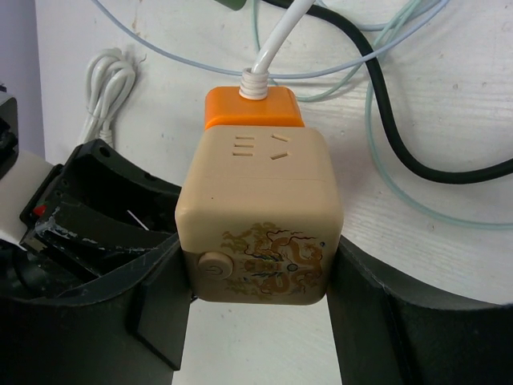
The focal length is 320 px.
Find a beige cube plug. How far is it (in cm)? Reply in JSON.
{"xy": [259, 212], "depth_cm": 10.1}
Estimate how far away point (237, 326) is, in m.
0.323
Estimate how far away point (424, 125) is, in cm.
19.4
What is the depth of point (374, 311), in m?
0.078
